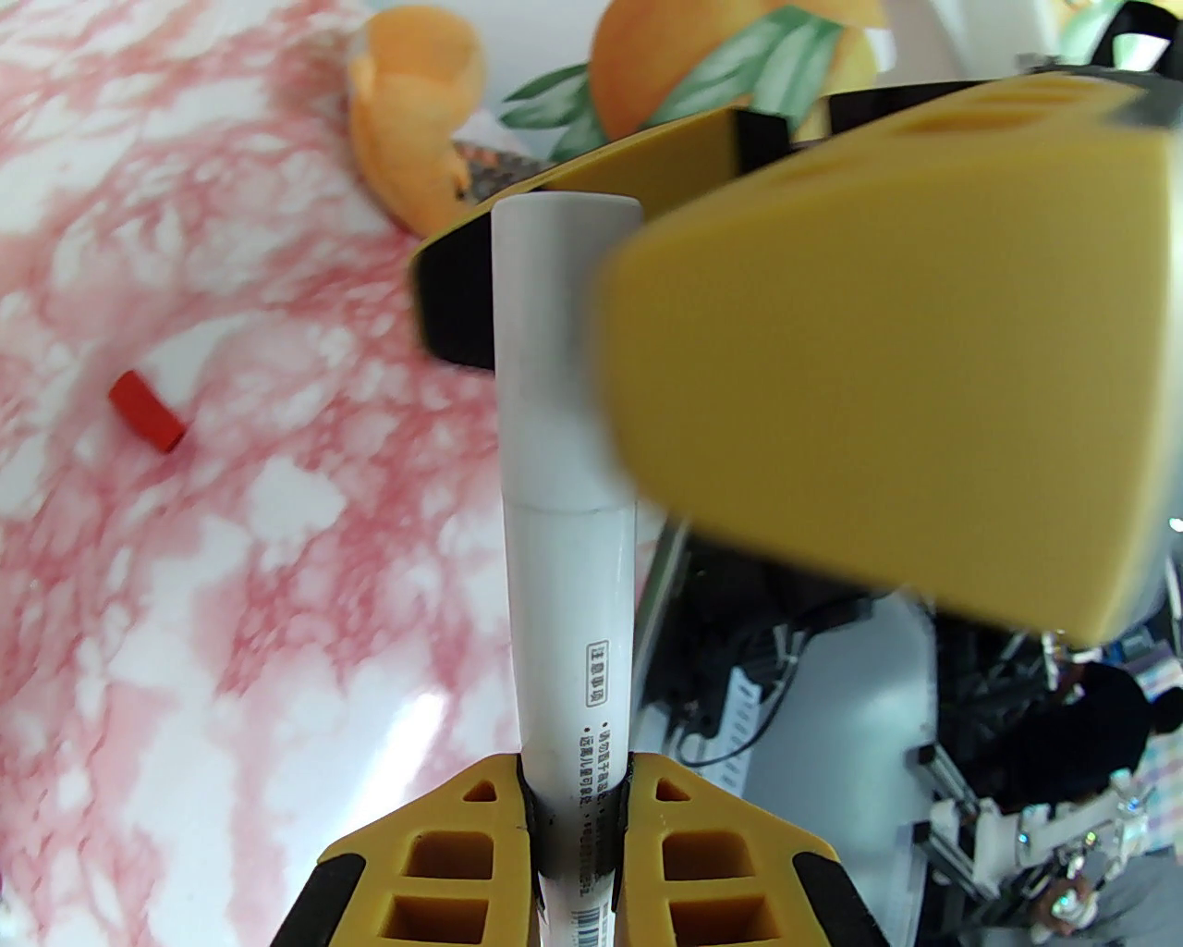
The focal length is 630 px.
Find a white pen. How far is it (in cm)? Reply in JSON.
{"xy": [568, 498], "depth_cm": 6.3}
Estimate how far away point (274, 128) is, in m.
0.320
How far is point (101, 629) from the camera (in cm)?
17.4
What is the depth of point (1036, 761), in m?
1.743
